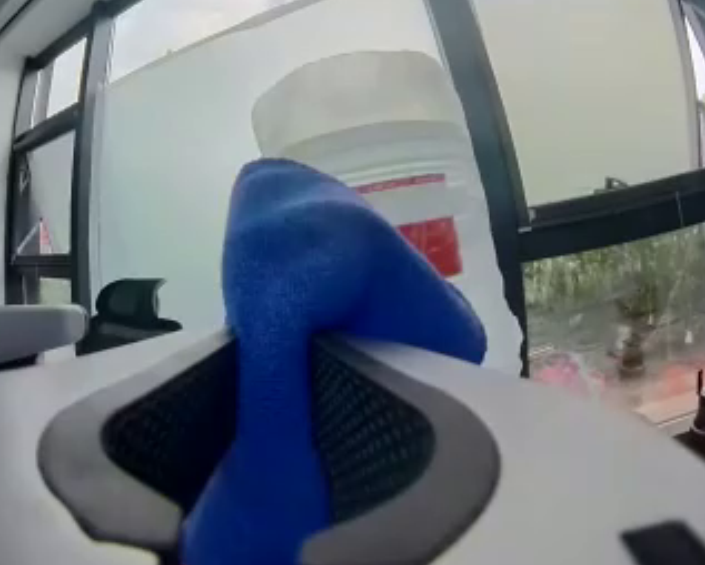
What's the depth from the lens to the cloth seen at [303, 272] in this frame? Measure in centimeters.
10.3
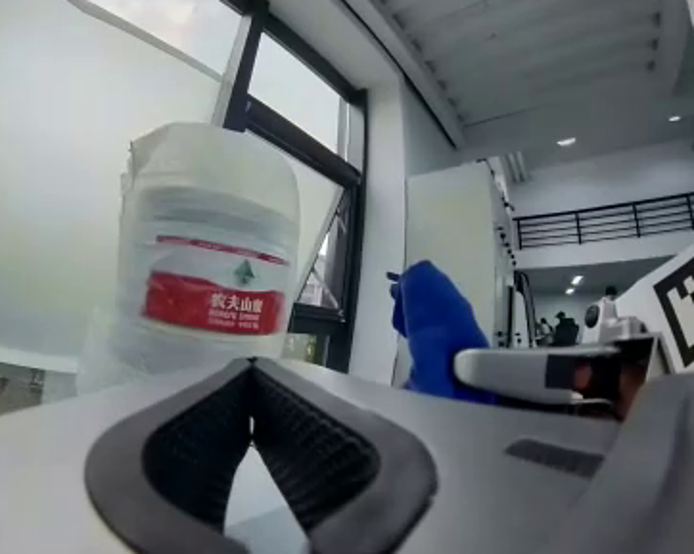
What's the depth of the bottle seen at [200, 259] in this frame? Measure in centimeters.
28.3
